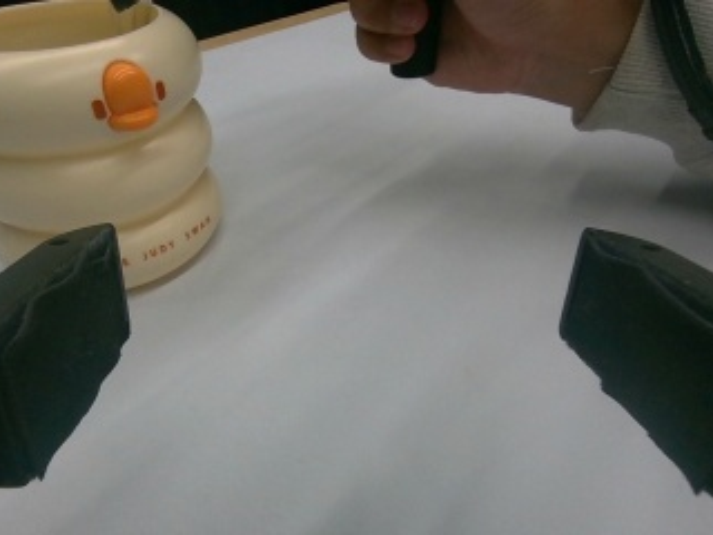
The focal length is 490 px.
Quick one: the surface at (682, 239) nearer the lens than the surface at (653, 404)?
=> No.
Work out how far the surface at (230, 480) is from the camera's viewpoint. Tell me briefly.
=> Depth: 0.142 m.
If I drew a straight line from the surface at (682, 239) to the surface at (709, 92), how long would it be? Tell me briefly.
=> Best guess: 0.073 m.
